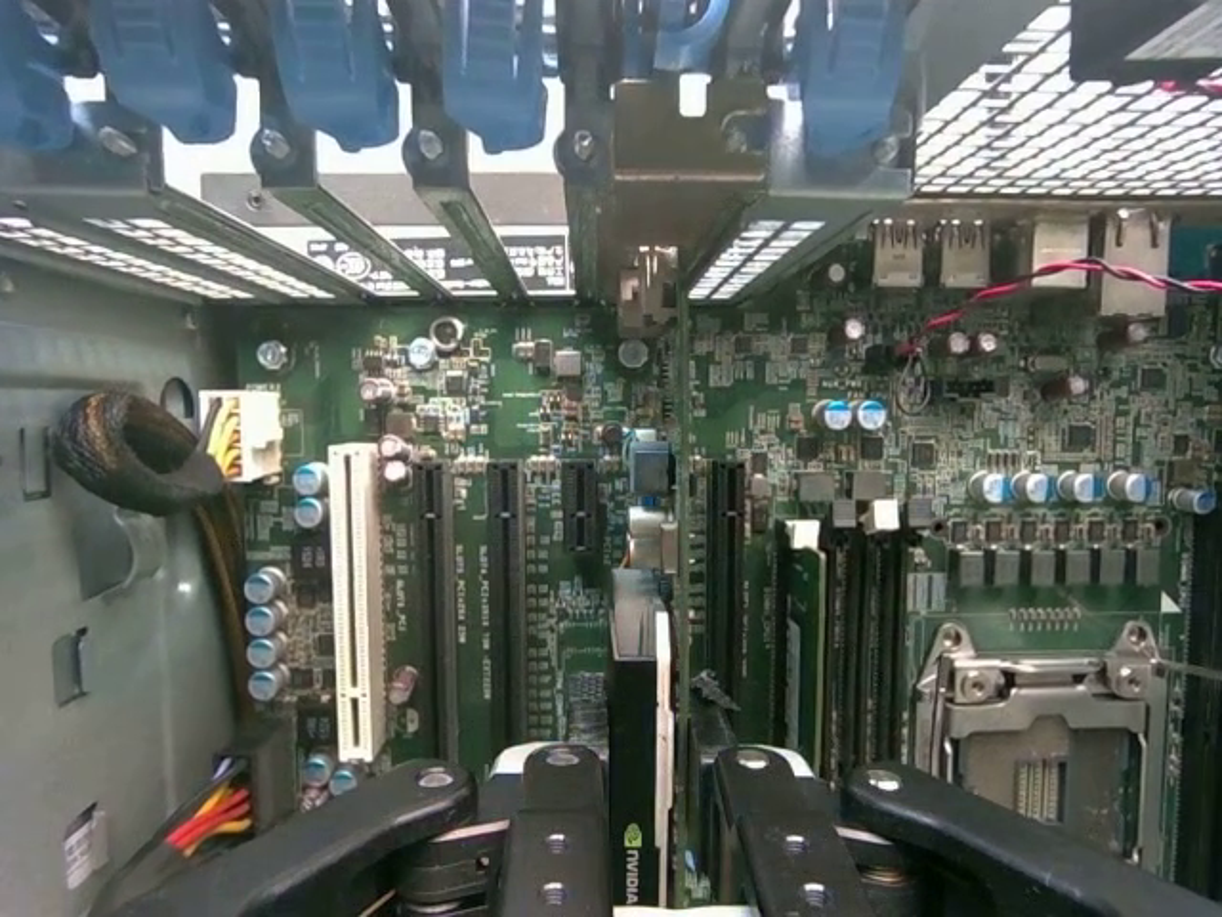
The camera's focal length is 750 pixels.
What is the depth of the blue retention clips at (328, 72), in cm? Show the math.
Physical size: about 1.3 cm
Edges: (281, 81), (390, 62)
Size in the image = sqrt((390 - 281)^2 + (81 - 62)^2) = 111 px
Depth = focal length * physical size / size in the image = 750 * 1.3 / 111 = 8.8 cm
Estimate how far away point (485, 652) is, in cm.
21.4
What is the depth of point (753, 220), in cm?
11.5
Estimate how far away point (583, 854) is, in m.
0.082
